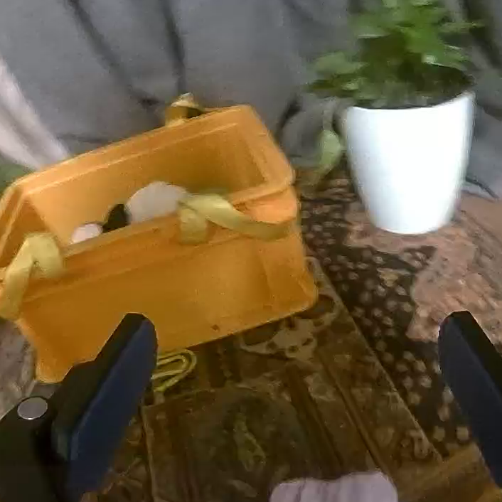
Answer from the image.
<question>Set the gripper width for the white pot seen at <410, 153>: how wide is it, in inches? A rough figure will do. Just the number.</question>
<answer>5</answer>
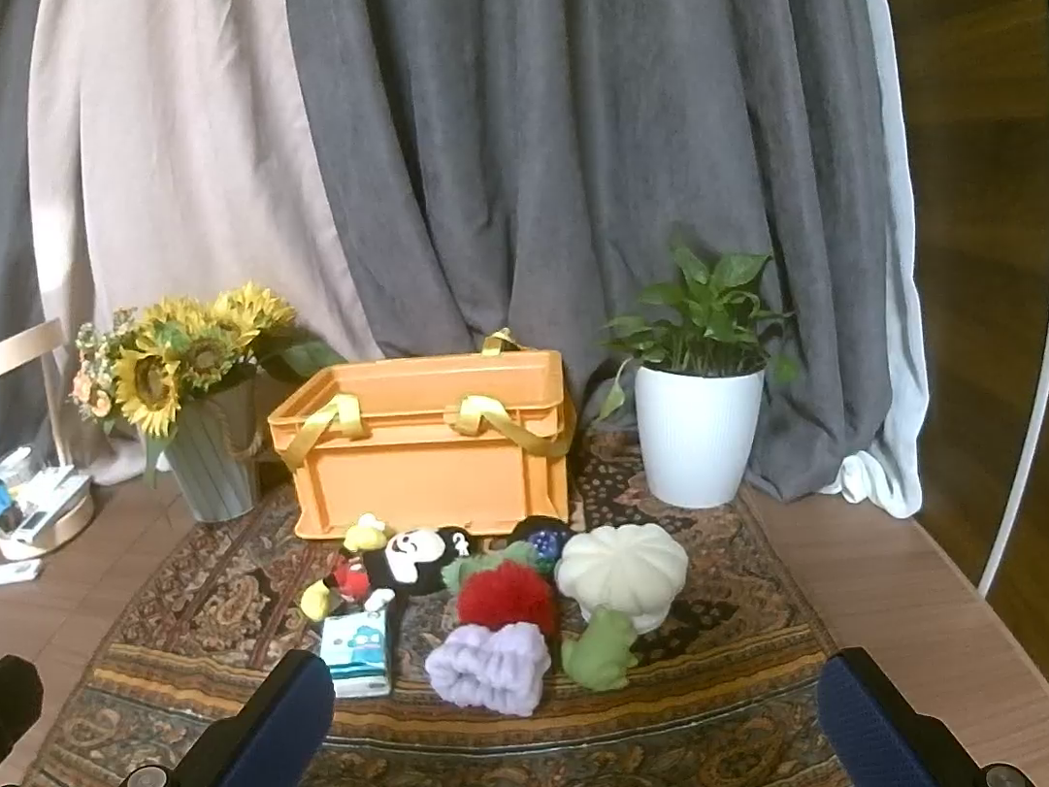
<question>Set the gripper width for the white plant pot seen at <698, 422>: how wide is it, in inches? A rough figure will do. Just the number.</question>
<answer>5</answer>
